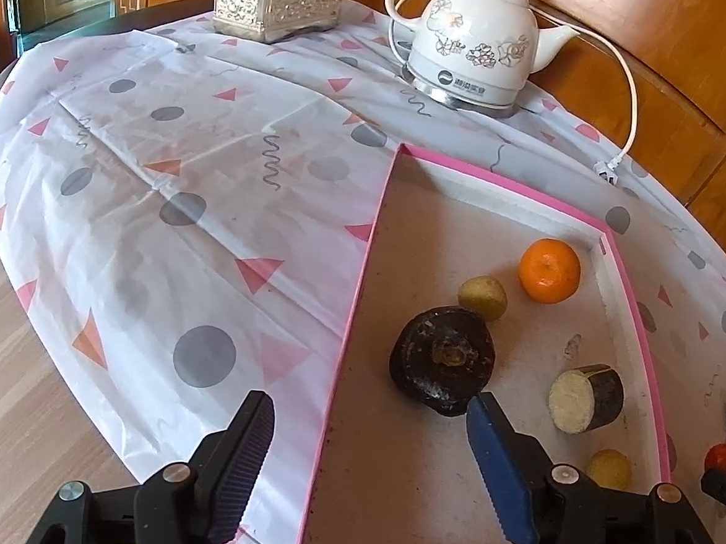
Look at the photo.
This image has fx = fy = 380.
1. Suppose two copies of the white kettle slid sideways at the same speed in opposite directions. Which way, left or right, is the one that exits the photo first going?
right
2. Which of the white kettle or the large dark flattish fruit at pixel 442,358 has the larger y coordinate if y increases downward in the image?
the large dark flattish fruit
3. Does the small yellow-green fruit at pixel 480,294 fall short of being as far from the camera as the white kettle?
yes
4. Suppose a laser rangefinder on the camera measures both. Which reflection returns later, the white kettle or the small yellow-green fruit at pixel 480,294?
the white kettle
